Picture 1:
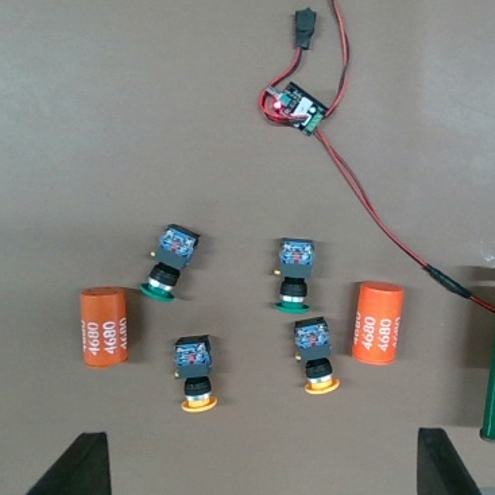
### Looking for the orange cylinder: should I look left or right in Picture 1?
right

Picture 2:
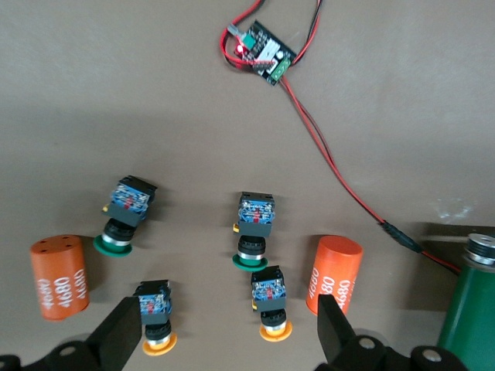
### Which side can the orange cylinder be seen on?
left

